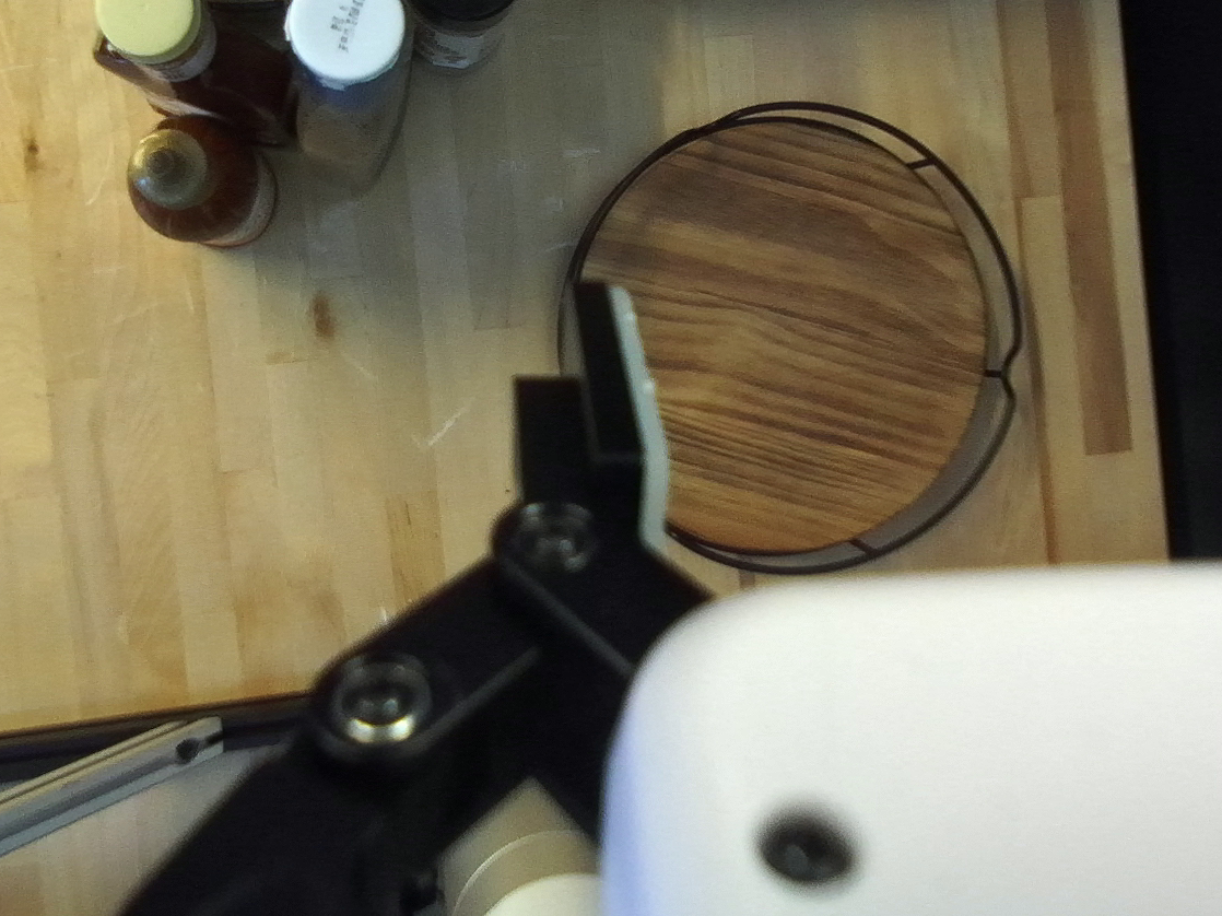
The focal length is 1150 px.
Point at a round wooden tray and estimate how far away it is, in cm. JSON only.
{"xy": [786, 249], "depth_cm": 60.8}
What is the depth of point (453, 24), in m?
0.50
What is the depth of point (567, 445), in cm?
12.4
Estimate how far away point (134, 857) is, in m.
0.61
